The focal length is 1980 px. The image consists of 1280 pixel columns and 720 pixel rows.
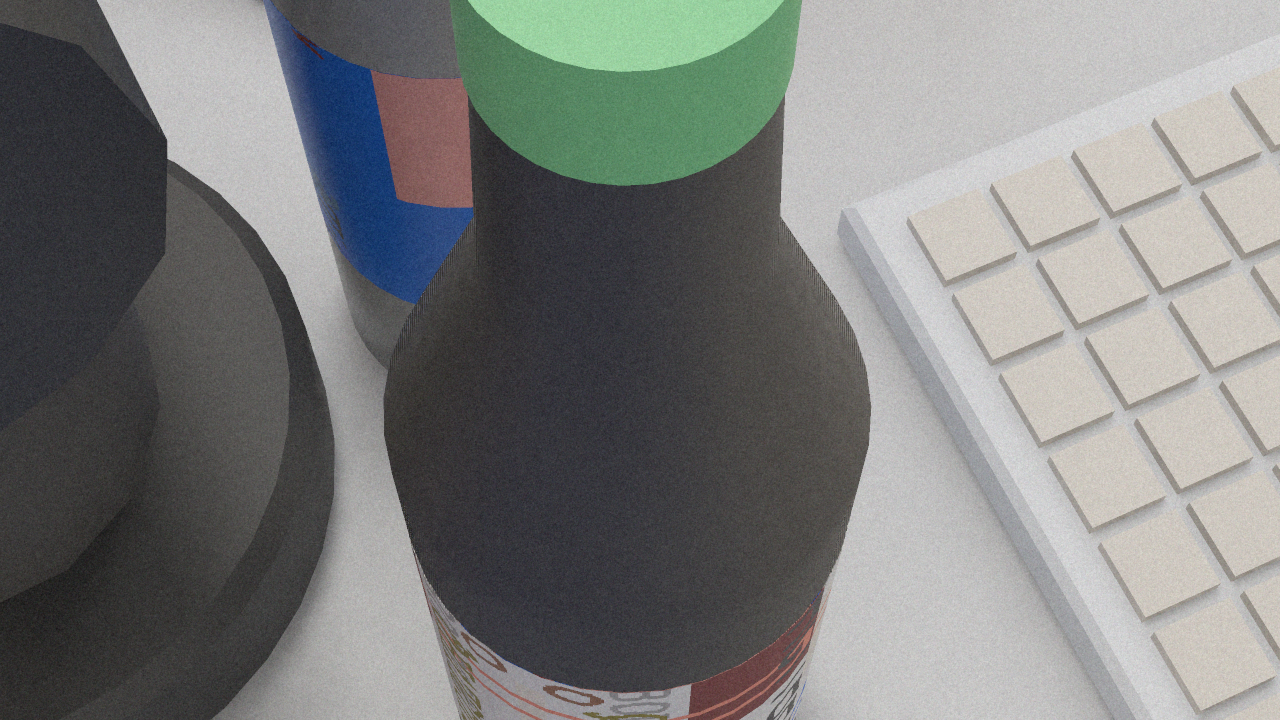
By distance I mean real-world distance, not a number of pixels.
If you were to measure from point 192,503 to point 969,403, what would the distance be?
147 millimetres

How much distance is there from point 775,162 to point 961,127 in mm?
249

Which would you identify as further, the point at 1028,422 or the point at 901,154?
the point at 901,154

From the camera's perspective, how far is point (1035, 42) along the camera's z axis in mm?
434

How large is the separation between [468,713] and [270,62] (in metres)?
0.18

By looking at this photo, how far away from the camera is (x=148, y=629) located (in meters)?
0.34

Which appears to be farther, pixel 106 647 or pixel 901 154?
pixel 901 154

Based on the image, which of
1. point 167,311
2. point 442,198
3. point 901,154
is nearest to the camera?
point 442,198

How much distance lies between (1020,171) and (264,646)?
0.17 meters

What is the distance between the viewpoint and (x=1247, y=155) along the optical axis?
0.40m

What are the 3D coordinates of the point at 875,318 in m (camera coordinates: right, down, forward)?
(0.048, -0.008, 0.404)

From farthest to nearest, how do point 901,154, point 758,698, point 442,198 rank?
1. point 901,154
2. point 442,198
3. point 758,698

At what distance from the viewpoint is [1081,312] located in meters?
0.39

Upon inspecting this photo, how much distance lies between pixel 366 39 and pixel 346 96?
0.75 inches

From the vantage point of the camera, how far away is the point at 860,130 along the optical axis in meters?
0.42

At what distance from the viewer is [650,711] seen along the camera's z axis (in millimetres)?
259

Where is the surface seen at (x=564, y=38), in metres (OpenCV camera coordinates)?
(-0.006, -0.025, 0.155)

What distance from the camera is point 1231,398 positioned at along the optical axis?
37.9 centimetres

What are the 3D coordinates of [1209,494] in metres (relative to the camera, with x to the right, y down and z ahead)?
(0.106, 0.025, 0.369)

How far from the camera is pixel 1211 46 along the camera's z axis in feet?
1.42

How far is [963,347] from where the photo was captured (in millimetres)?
386

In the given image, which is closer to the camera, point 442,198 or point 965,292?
point 442,198

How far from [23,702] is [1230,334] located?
0.763ft
